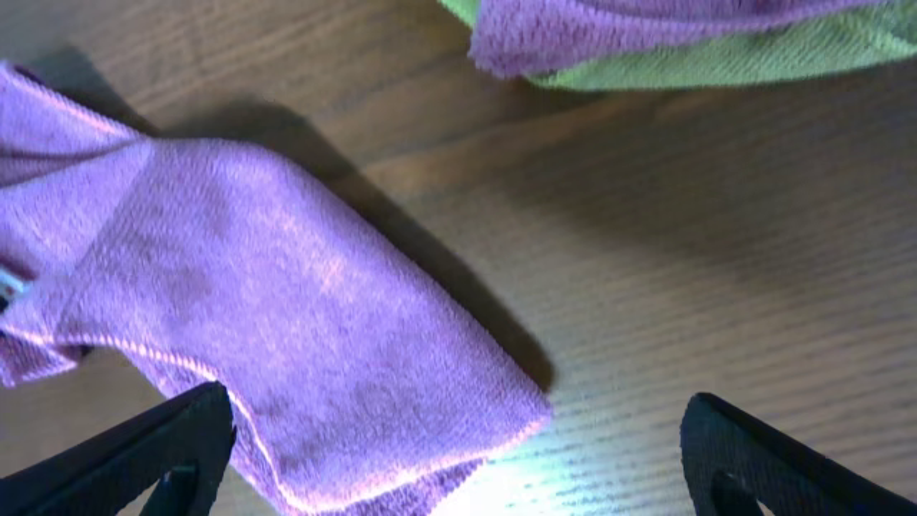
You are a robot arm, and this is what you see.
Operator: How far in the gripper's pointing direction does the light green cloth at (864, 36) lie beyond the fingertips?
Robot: 0.082 m.
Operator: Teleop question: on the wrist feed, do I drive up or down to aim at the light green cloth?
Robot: Up.
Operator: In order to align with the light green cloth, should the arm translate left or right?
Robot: Right.
